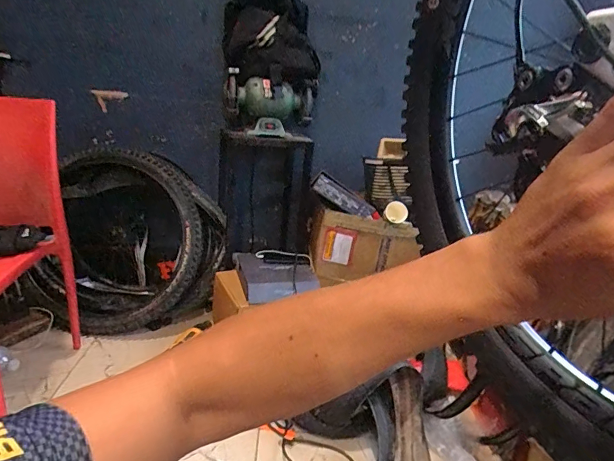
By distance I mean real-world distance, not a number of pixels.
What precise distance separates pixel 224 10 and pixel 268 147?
45.6cm

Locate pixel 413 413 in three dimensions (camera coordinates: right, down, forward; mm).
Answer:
(308, 529, 1213)

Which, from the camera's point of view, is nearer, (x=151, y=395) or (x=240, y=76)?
(x=151, y=395)

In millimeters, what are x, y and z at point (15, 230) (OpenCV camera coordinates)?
(-735, -1, 1056)

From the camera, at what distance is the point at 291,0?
1.354 metres

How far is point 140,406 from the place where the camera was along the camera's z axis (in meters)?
0.257

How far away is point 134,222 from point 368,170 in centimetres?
94.2

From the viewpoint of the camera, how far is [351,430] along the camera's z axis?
45.70 inches

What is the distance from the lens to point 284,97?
146.3cm

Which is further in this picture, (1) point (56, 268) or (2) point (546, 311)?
(1) point (56, 268)

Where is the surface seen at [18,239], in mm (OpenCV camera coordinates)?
(-715, 23, 1038)

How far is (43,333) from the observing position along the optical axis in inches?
57.03

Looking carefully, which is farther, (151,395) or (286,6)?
(286,6)

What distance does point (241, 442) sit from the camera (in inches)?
43.54

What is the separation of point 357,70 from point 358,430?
1278 mm

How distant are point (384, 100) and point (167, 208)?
3.316ft

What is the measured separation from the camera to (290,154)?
5.145 feet

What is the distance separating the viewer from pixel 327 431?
1.153 meters

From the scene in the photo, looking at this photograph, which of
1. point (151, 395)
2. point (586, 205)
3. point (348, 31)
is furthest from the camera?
point (348, 31)

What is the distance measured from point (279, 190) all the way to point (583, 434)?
145.9cm

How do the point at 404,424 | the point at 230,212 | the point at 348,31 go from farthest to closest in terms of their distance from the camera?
the point at 230,212, the point at 348,31, the point at 404,424

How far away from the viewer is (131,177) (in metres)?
1.552

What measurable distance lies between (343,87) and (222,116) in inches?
19.63
